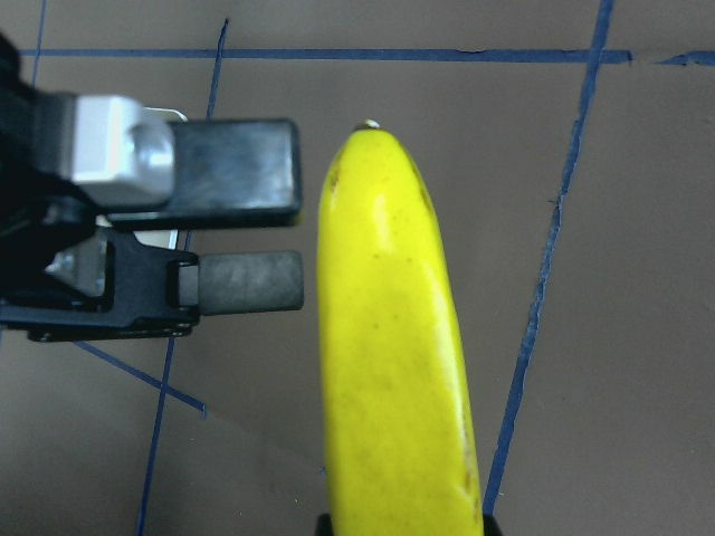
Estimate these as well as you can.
- pixel (554, 514)/pixel (192, 153) farther from lens: pixel (554, 514)
- depth reading for pixel (163, 459): 24.5 in
- pixel (649, 412) depth (from camera): 14.2 in
- depth reading for pixel (351, 151): 5.5 in
- pixel (3, 270) distance to camera: 5.2 in
